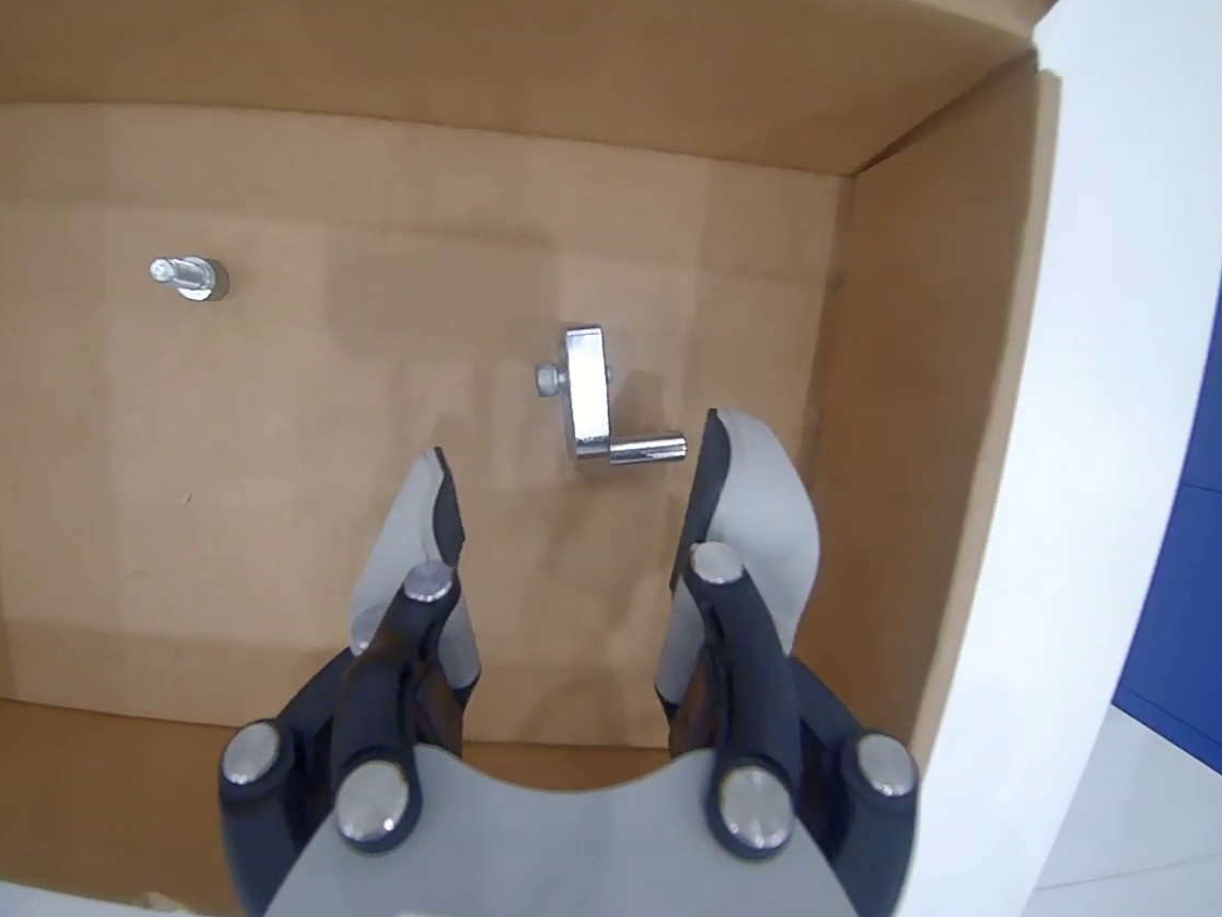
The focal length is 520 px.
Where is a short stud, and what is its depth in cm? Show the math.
Pixel: (189, 279)
Endpoints: (150, 268), (228, 286)
Size in pixels = √((228 − 150)² + (286 − 268)²) = 80 px
True size ≈ 2.0 cm
Depth = focal length × true size ÷ size in pixels = 520 × 2.0 ÷ 80 = 13.0 cm
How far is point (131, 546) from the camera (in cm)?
16.0
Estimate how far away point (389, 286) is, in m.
0.154
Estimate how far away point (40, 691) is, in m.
0.165
